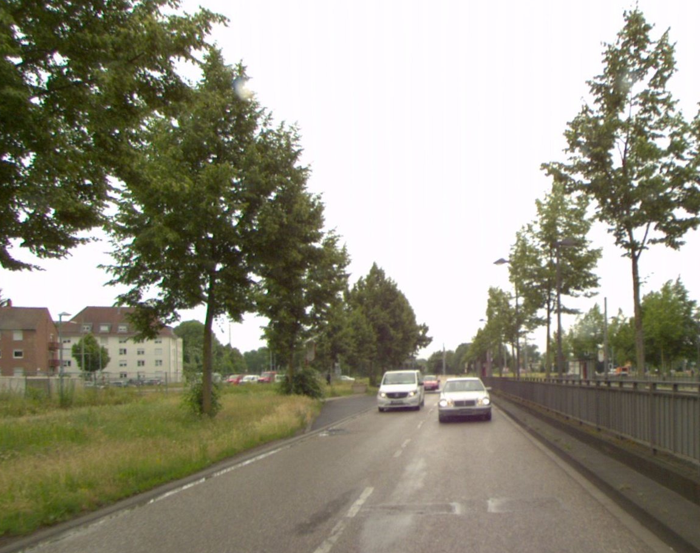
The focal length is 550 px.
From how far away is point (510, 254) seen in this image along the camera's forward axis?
1858 centimetres

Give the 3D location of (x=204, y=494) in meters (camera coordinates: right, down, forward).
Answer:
(-2.16, 3.33, 8.53)

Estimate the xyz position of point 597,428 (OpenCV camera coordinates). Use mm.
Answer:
(4384, 2614, 8883)

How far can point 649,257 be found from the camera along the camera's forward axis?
838cm

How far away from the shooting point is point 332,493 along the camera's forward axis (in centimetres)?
796

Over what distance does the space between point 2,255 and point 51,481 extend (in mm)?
4295

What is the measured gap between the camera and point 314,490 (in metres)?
8.21

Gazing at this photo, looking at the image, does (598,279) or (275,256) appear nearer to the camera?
(598,279)

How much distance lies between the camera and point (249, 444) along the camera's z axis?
1318 cm

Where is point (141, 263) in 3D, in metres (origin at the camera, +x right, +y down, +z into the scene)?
(-6.91, -0.27, 21.17)

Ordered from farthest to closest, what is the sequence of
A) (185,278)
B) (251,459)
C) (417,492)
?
(185,278)
(251,459)
(417,492)

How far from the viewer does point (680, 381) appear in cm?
3327

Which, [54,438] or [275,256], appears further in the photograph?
[275,256]

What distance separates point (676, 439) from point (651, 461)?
48.3 inches

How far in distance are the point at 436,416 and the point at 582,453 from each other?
12115 mm

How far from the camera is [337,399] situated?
33215mm

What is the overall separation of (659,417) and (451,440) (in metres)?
7.79

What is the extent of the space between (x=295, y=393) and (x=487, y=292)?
11.4 meters

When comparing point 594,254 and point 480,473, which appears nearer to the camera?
point 480,473

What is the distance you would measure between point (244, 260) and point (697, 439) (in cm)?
1664

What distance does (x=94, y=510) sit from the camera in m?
7.26

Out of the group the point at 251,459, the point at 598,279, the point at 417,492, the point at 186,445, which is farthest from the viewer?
the point at 598,279

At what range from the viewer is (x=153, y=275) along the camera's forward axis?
21.8m
